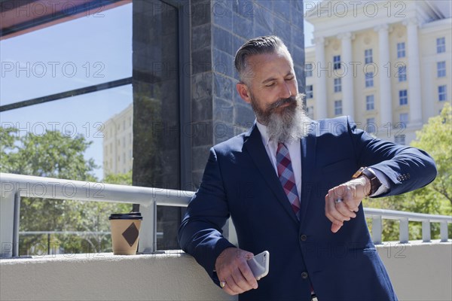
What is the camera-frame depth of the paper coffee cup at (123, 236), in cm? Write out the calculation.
Edge pixels: (127, 212), (127, 255)
True size parallel to the image plane: about 14.4 cm
Size in pixels = 255 - 212 = 43 px
Focal length: about 590 px
Distance from the camera = focal length * true size / size in pixels = 590 * 14.4 / 43 = 197.6 cm
